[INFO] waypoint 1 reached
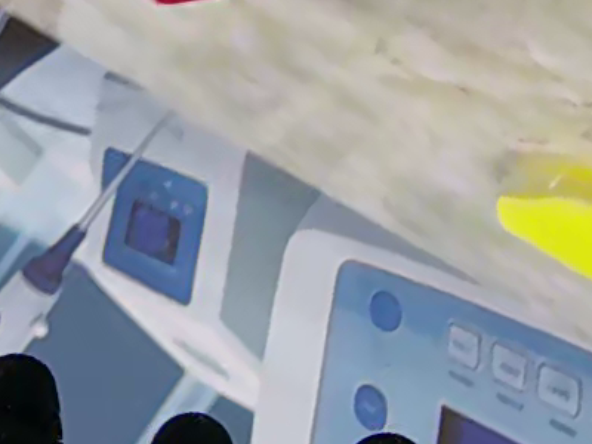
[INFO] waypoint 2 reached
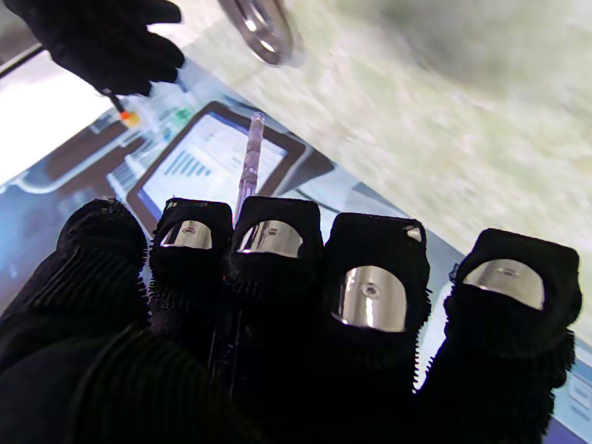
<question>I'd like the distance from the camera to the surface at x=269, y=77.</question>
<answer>roughly 59.3 centimeters</answer>
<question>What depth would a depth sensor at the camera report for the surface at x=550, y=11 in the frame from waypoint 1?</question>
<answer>roughly 22.9 centimeters</answer>
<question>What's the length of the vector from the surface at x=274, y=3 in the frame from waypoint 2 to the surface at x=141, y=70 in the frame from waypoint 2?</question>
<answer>roughly 21.6 centimeters</answer>
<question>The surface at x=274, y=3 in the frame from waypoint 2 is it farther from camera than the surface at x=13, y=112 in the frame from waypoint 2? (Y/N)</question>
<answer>N</answer>
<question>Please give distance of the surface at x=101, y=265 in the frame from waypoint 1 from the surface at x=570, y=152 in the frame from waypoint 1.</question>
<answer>roughly 42.6 centimeters</answer>
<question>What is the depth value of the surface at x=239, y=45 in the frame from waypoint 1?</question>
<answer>roughly 39.7 centimeters</answer>
